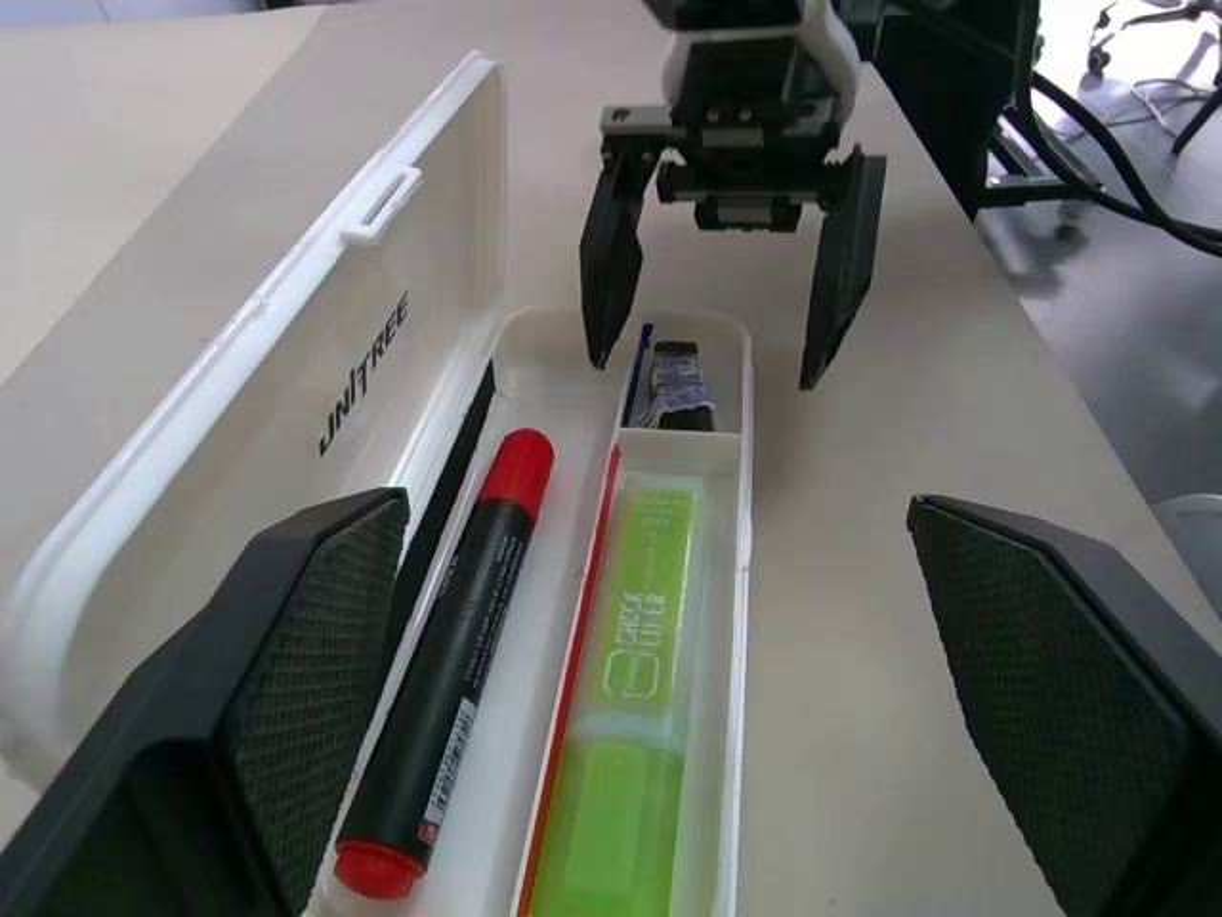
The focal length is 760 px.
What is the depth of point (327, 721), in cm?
7.3
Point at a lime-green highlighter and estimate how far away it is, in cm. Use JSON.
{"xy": [613, 812], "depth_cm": 13.6}
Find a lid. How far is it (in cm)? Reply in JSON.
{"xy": [333, 390], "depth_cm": 14.9}
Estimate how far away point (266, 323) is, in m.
0.111
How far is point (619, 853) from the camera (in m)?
0.131
